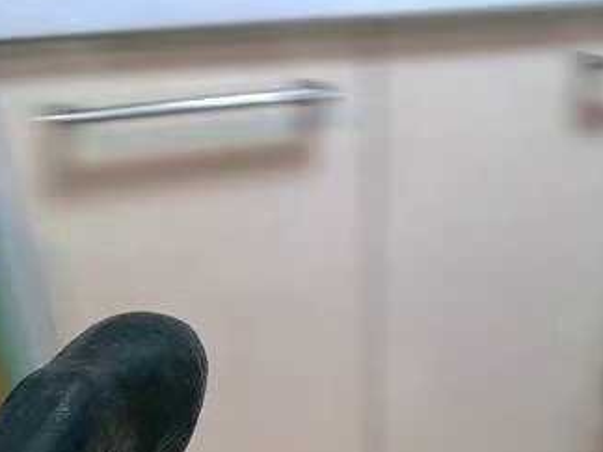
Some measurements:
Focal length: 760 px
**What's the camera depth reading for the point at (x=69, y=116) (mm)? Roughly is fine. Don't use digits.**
five hundred fifty-six millimetres

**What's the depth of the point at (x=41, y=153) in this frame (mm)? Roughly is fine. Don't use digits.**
five hundred sixty-seven millimetres

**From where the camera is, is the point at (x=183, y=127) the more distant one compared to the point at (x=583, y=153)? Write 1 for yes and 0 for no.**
0

